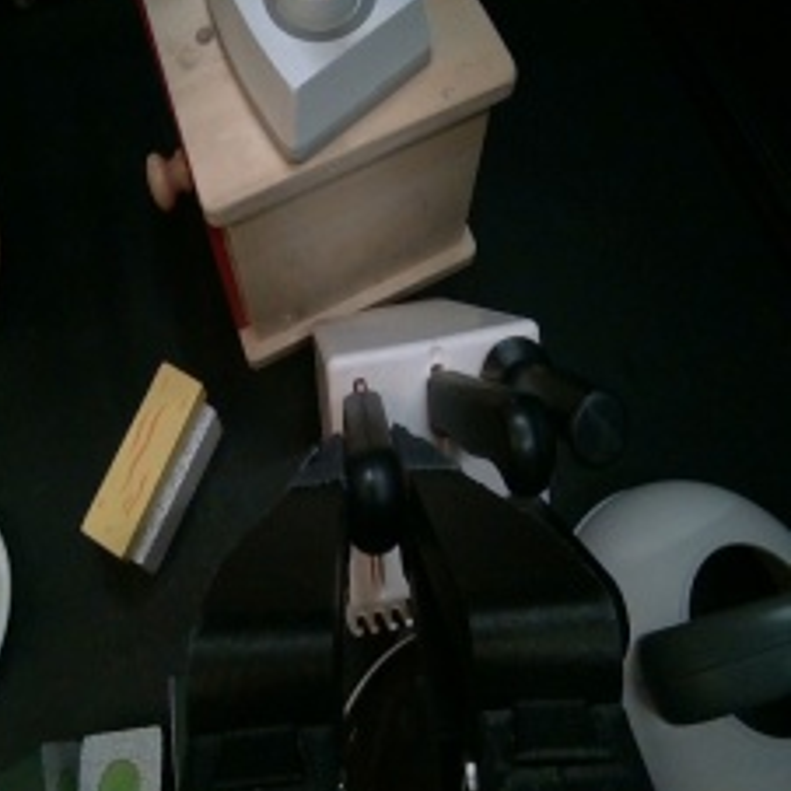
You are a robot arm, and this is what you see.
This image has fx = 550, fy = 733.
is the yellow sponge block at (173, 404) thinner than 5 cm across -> Yes
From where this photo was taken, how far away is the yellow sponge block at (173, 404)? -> 27.7 cm
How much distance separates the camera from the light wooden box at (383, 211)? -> 27.7 cm
